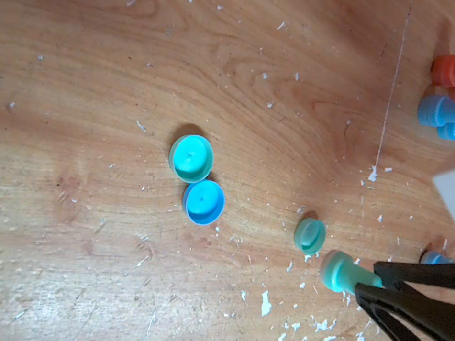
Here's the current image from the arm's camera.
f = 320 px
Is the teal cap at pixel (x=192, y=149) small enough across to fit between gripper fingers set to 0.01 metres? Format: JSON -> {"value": false}
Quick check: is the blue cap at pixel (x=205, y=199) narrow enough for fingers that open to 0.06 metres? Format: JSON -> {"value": true}
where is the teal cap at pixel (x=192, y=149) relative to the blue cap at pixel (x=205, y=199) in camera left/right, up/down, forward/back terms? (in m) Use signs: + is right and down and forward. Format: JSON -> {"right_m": -0.008, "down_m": -0.028, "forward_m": -0.012}
